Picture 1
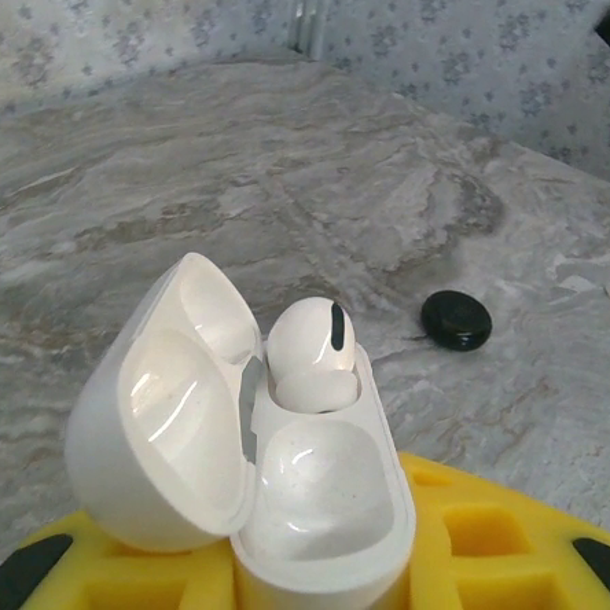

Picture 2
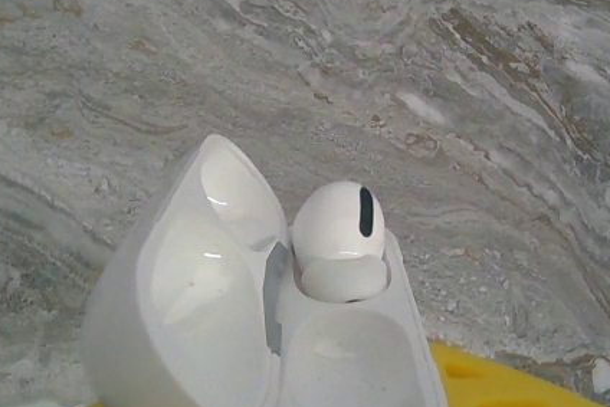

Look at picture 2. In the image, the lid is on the left.
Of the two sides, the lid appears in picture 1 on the left.
